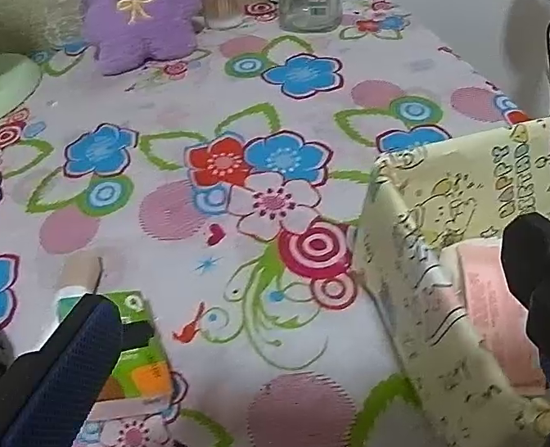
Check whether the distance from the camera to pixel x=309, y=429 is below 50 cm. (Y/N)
Y

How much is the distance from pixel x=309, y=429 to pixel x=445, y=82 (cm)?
37.6

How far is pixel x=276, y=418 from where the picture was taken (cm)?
26.2

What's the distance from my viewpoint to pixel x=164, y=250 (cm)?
35.6

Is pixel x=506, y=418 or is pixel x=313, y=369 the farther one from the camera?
pixel x=313, y=369

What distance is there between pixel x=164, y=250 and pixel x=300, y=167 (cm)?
12.9

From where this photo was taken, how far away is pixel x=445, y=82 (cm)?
48.2

